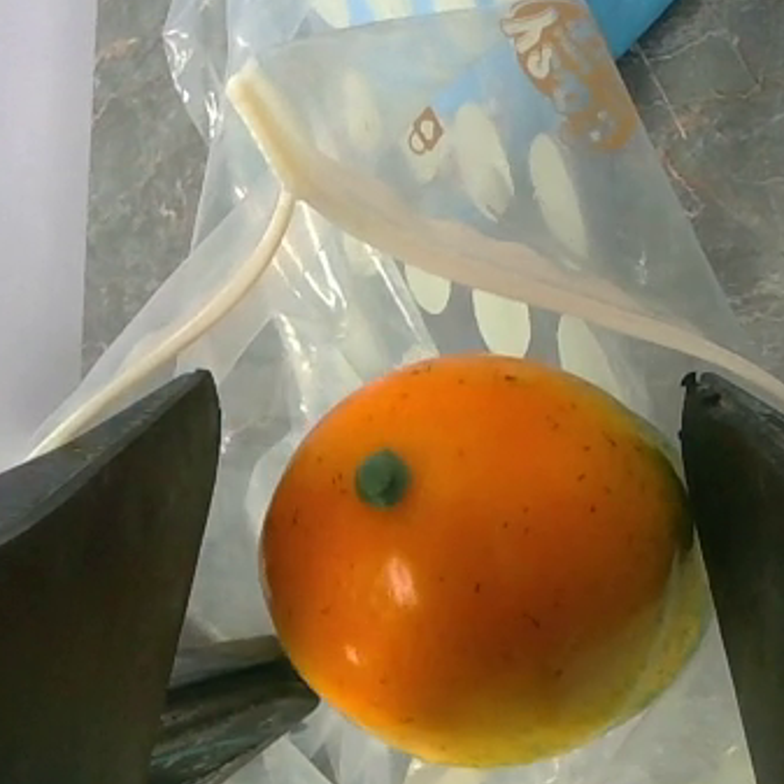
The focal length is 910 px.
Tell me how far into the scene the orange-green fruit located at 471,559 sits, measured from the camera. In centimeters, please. 11.6cm
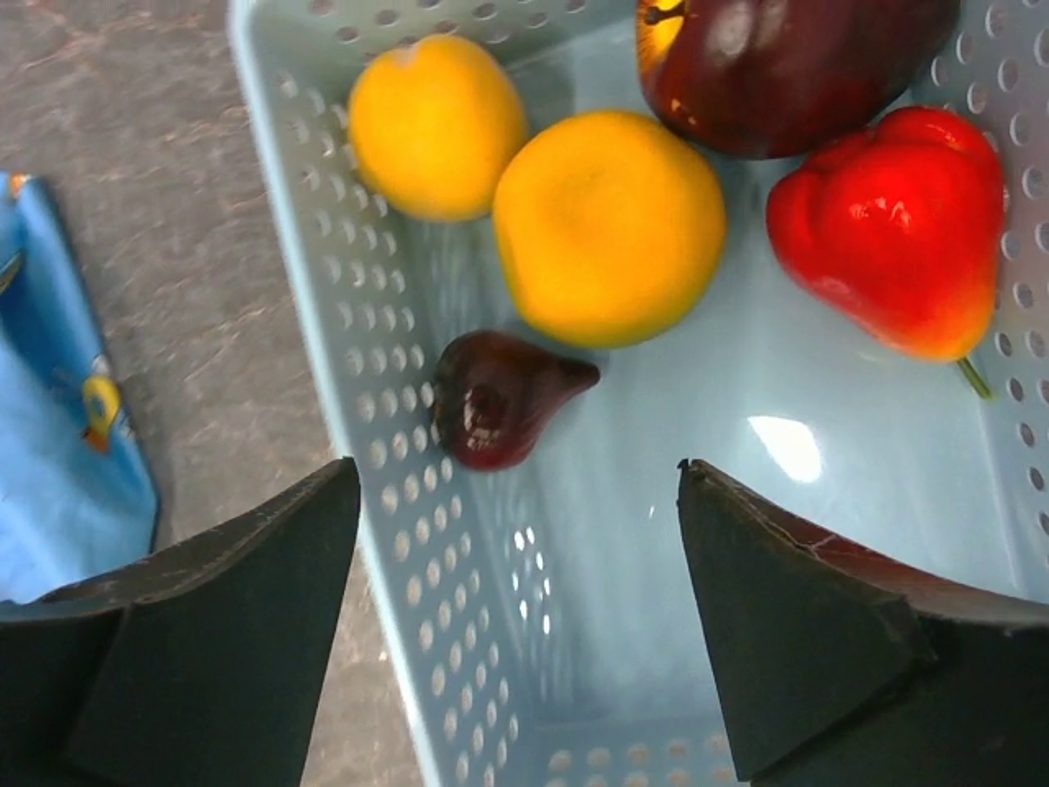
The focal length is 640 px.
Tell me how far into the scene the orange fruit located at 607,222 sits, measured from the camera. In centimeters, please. 18.7cm
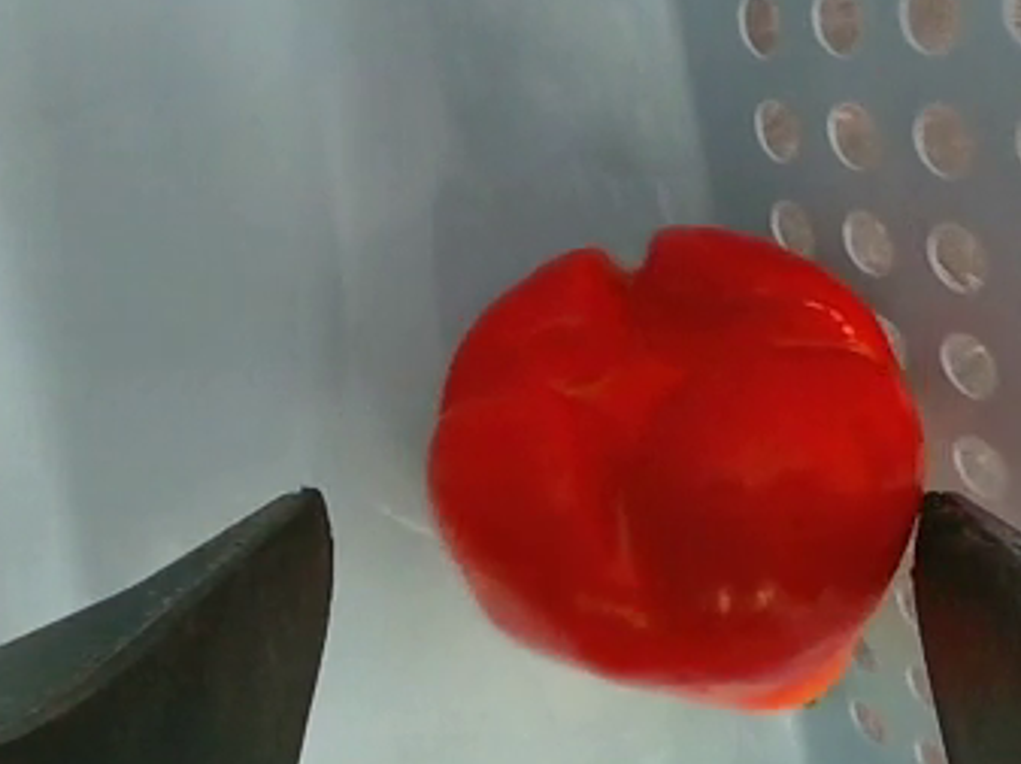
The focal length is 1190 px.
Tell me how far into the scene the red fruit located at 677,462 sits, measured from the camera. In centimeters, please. 13.6cm
